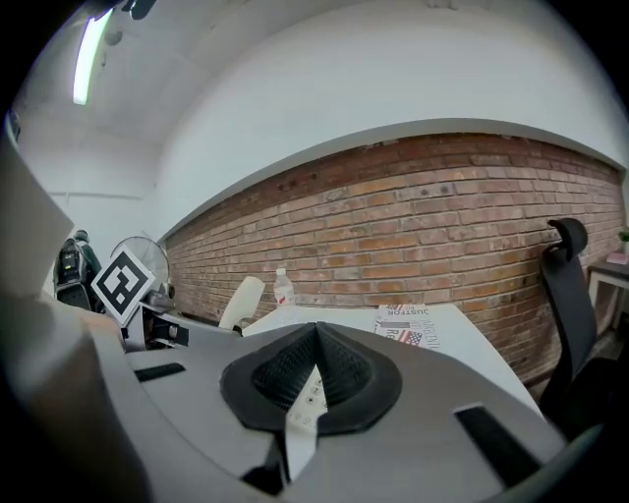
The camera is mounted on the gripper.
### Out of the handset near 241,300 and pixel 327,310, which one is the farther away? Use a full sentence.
Of the handset near 241,300 and pixel 327,310, the one sitting further away is pixel 327,310.

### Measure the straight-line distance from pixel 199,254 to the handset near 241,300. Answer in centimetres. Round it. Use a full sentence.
The handset near 241,300 lies at a distance from pixel 199,254 of about 140 centimetres.

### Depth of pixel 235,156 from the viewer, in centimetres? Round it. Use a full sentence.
The estimated depth of pixel 235,156 from the camera is 68 centimetres.

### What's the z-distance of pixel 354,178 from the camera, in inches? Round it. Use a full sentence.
From the lens, pixel 354,178 is about 23 inches away.

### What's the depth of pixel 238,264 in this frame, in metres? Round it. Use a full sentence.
Pixel 238,264 lies at roughly 0.92 metres from the camera.

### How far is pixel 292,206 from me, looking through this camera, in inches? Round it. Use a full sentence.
From the lens, pixel 292,206 is about 28 inches away.

